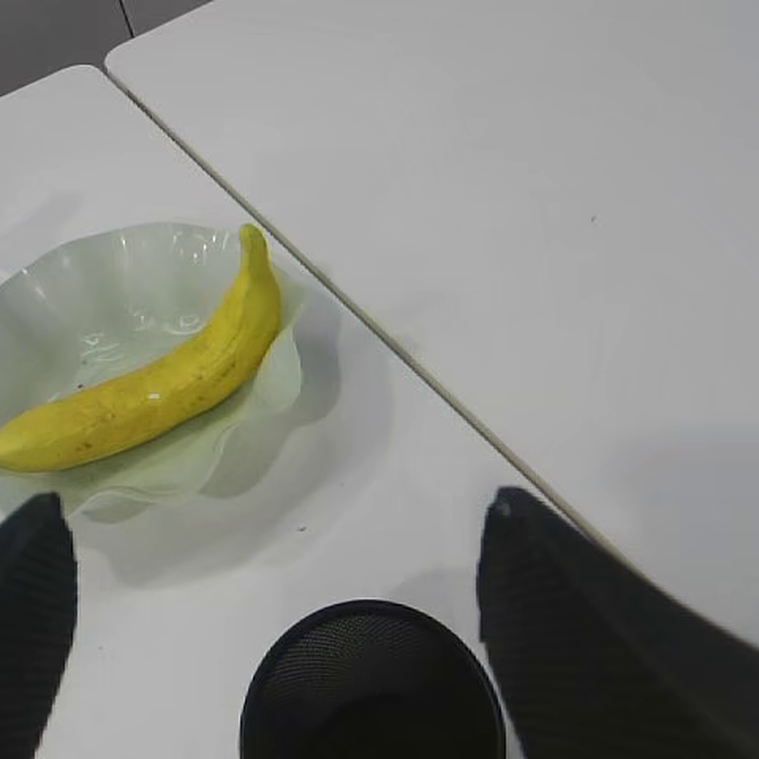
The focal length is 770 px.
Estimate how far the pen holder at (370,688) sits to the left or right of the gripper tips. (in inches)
1.7 in right, more or less.
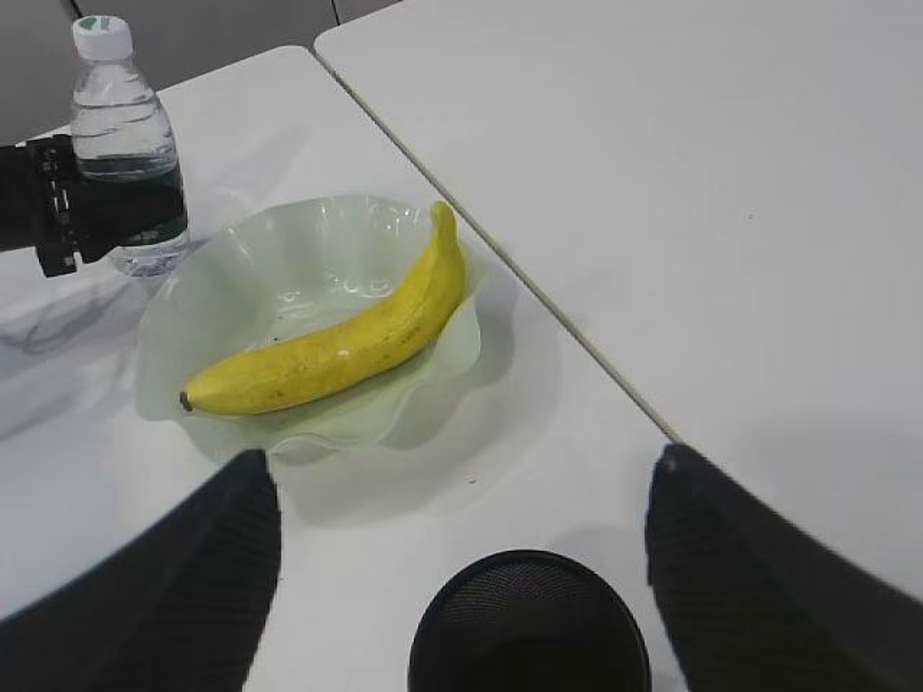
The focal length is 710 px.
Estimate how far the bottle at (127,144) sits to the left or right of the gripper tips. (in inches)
8.2 in left, more or less.
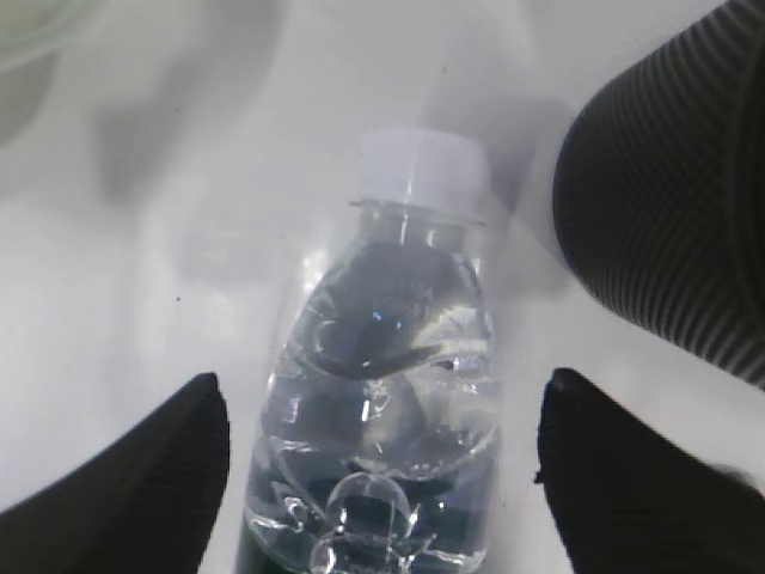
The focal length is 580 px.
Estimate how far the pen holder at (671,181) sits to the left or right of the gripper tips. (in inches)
1.8 in right, more or less.
